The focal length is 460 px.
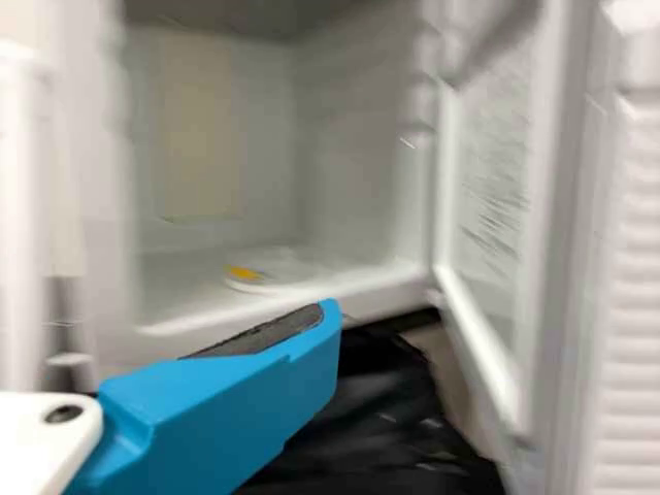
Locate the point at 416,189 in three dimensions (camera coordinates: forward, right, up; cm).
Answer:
(44.4, 8.3, 5.5)

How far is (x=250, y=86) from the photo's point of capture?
564 mm

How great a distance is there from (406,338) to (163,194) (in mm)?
321

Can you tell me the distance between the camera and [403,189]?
0.452 m

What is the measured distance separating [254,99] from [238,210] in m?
0.139

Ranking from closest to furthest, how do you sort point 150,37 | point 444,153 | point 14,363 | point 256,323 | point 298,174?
point 14,363, point 256,323, point 444,153, point 150,37, point 298,174

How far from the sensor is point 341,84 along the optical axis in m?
0.510

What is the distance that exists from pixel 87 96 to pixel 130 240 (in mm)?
86

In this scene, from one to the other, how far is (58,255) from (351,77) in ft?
1.130

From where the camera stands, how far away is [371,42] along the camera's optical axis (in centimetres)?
46.3

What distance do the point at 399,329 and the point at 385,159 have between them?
16.8cm

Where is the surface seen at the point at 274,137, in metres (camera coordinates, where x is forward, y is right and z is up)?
(0.591, -0.070, 0.139)

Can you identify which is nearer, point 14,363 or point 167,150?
point 14,363

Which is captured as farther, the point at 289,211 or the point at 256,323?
the point at 289,211

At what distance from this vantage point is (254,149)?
1.918 feet

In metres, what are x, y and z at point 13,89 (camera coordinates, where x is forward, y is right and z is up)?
(0.253, -0.171, 0.086)

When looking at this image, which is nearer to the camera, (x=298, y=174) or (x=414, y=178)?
(x=414, y=178)

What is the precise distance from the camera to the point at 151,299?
364 millimetres

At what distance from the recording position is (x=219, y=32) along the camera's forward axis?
0.532m

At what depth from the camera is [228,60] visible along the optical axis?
1.797ft

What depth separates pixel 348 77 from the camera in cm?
50.0

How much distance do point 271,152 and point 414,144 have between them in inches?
8.69

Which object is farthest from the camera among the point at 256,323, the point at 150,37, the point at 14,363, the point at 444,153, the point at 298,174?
the point at 298,174
